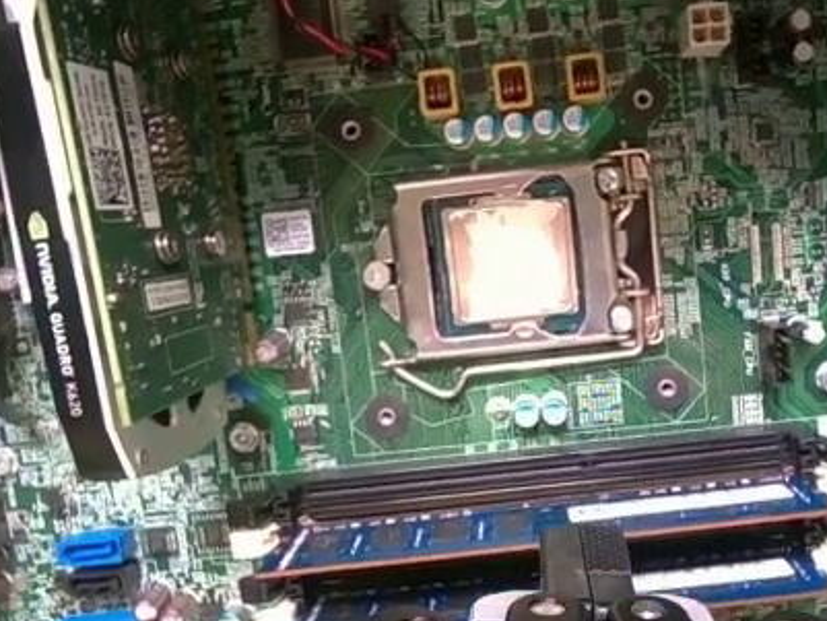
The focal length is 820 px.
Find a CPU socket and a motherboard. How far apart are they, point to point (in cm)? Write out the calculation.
CPU socket: at (522, 263), depth ≈ 20.8 cm
Motherboard: at (394, 153), depth ≈ 21.0 cm
Difference in the image plane ≈ 4.3 cm
Depth difference = 21.0 - 20.8 = 0.2 cm
Straight-line distance = sqrt(difference in the image plane^2 + depth difference^2) = sqrt(4.3^2 + 0.2^2) = 4.3 cm
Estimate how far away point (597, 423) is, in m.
0.22
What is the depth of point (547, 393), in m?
0.22
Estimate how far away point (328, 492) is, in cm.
21.6
